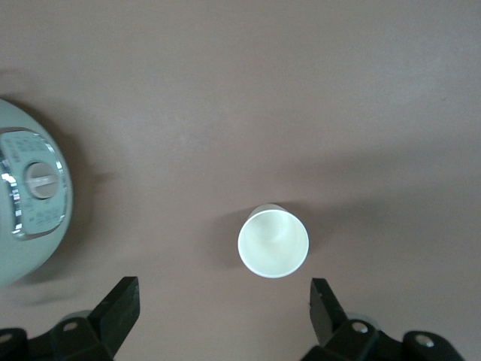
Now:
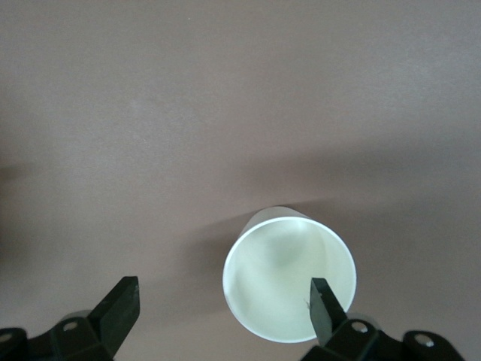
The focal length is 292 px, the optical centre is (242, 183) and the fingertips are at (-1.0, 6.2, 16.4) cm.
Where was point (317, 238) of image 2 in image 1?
[293, 227]
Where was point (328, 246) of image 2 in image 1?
[298, 233]
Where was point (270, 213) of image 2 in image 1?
[265, 207]
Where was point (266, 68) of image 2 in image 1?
[266, 117]
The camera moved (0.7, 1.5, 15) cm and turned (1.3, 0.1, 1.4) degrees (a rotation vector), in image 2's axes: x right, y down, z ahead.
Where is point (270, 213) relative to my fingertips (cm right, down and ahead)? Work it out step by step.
In image 1: (265, 207)
Lens distortion: small
Corrected for the turn = (265, 207) rotated by (-1.3, -0.1, -1.4) degrees = (265, 213)
Parallax in x = 265 - 270 = -5 px, too small to triangulate
Depth: about 20.5 cm
Right of the camera = (x - centre x) * depth / focal length = (270 - 242) * 20.5 / 292 = 2.0 cm
Down from the camera = (y - centre y) * depth / focal length = (213 - 183) * 20.5 / 292 = 2.1 cm
From the fingertips = (right, down, depth) - fingertips = (2.0, 2.1, 20.5) - (-1.0, 6.2, 16.4) = (3.0, -4.1, 4.1) cm
Between the fingers? no
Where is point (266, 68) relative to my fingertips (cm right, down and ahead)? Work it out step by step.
In image 1: (266, 117)
Lens distortion: small
Corrected for the turn = (266, 117) rotated by (-1.3, -0.1, -1.4) degrees = (264, 123)
Parallax in y = 123 - 68 = 55 px
Pixels from centre = 123 - 183 = -60 px
Depth = (focal length * move down - pixels from centre * move ahead) / parallax = (292 * 1.5 - (-60) * 15) / 55 = (438 - (-900)) / 55 = 1338 / 55 = 24.3 cm
Right of the camera = (x - centre x) * depth / focal length = (266 - 242) * 24.3 / 292 = 2.0 cm
Down from the camera = (y - centre y) * depth / focal length = (68 - 183) * 24.3 / 292 = -9.6 cm
From the fingertips = (right, down, depth) - fingertips = (2.0, -9.6, 24.3) - (-1.0, 6.2, 16.4) = (3.0, -15.8, 7.9) cm
Between the fingers? no
